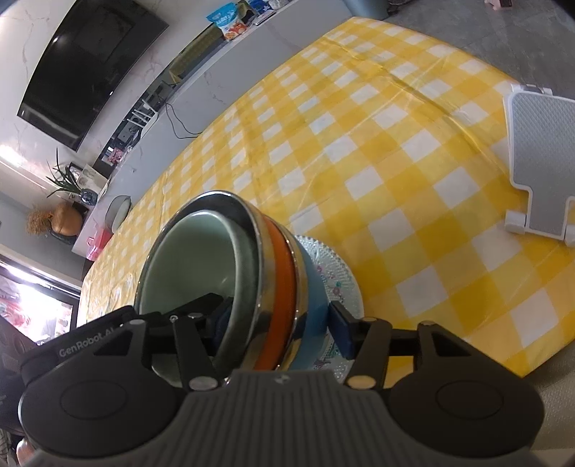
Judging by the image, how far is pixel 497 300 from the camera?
0.418 feet

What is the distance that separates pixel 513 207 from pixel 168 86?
6.458 feet

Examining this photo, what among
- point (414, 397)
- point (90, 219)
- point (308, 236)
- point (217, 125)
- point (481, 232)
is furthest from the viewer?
point (90, 219)

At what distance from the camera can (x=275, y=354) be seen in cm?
9.9

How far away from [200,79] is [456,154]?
5.236ft

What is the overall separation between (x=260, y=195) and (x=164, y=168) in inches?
68.33

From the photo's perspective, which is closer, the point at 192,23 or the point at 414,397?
the point at 414,397

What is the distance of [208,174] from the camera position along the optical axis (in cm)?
41.5

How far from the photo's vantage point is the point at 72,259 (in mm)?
2216

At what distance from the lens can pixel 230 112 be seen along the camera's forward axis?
18.60 inches

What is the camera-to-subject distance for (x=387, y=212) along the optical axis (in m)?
0.203

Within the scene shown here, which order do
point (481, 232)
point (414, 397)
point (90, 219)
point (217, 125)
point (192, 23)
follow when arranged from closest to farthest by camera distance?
point (414, 397)
point (481, 232)
point (217, 125)
point (192, 23)
point (90, 219)

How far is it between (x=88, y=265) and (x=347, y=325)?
302.8cm

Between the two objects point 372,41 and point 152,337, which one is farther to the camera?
point 372,41

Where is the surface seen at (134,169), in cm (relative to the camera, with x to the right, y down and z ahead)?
(-108.1, -52.5, 168.7)

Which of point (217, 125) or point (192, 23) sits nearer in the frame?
point (217, 125)

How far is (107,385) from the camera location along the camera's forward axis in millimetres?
48

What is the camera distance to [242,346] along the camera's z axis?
9.2 cm

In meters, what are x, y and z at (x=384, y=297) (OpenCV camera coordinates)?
(0.071, 0.040, 0.179)

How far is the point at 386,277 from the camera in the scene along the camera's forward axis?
7.25 inches

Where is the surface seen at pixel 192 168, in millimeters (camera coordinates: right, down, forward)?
(-169, -137, 469)

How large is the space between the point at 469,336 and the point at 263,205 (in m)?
0.238

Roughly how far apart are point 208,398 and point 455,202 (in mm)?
197
